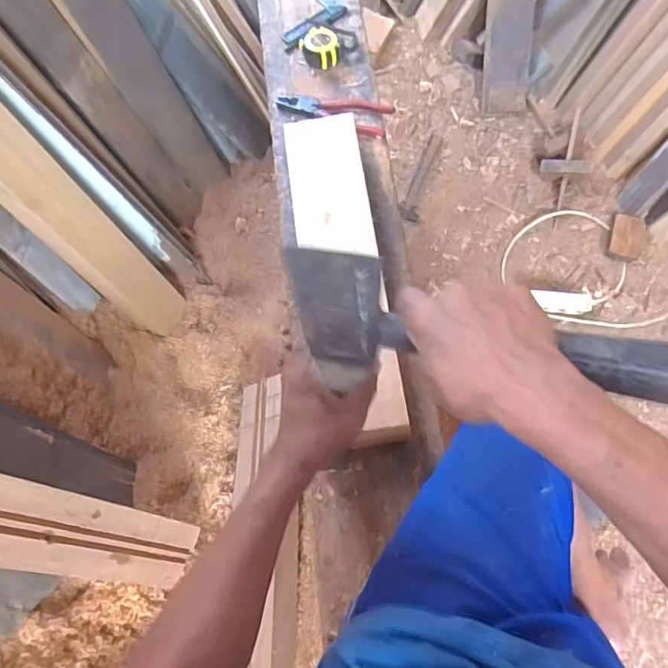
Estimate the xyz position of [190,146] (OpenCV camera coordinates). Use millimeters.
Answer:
(-353, -461, 1267)

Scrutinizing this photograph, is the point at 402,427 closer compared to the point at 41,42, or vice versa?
the point at 402,427

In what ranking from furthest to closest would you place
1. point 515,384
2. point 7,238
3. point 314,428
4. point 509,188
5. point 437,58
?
point 437,58 > point 509,188 > point 7,238 > point 314,428 > point 515,384

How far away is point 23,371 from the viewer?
84.3 centimetres

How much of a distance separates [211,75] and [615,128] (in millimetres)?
1062

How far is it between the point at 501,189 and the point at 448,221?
0.589ft

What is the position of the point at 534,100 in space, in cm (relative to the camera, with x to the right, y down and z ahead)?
(59.7, -69.2, 152.3)

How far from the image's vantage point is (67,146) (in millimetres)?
958

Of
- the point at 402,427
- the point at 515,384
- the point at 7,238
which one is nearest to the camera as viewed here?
the point at 515,384

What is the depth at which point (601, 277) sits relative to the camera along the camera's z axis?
131.3 cm

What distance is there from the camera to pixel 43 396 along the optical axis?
0.86 meters

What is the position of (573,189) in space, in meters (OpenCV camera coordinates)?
(0.657, -0.396, 1.400)

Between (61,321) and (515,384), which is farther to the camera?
(61,321)

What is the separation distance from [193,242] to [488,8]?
1.04m

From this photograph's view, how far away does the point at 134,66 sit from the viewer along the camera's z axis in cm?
108.4

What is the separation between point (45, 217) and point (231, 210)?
1.645 ft

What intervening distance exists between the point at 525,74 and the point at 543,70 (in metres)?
0.08

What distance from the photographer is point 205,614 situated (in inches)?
14.80

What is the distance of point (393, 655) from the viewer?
412 millimetres

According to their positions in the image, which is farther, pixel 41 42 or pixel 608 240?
pixel 608 240

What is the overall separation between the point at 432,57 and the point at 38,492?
156.3 cm

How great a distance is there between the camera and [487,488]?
0.51m

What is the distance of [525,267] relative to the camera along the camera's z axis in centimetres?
136.9
